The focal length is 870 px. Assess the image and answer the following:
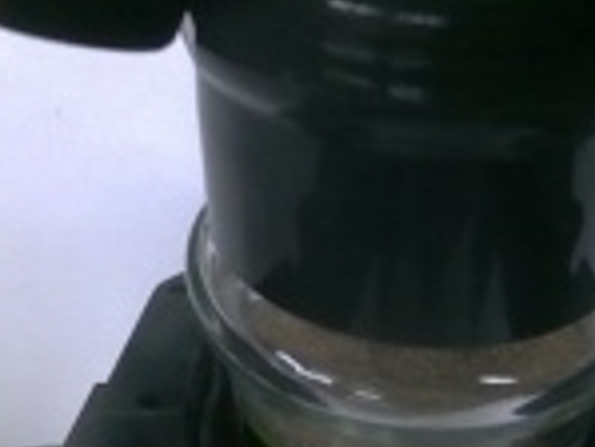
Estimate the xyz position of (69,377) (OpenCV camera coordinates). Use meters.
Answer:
(-0.045, 0.031, 0.173)

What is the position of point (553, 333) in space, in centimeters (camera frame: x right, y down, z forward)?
(1.8, 0.8, 6.1)

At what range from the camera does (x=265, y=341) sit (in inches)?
2.49

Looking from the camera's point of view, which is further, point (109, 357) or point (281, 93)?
point (109, 357)

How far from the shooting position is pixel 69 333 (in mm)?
184

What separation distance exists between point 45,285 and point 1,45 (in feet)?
0.44

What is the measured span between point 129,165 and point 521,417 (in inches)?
7.45

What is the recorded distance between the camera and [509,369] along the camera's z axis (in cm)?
6.0

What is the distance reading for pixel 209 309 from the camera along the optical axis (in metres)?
0.07

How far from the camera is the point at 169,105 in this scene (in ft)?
0.87

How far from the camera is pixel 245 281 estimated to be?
2.48 inches

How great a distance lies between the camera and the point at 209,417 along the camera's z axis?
0.07 m

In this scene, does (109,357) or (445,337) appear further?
(109,357)

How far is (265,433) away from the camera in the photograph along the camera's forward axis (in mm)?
69

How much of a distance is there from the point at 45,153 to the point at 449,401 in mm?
203

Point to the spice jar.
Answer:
[413,405]

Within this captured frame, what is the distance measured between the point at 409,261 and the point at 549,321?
0.01 meters
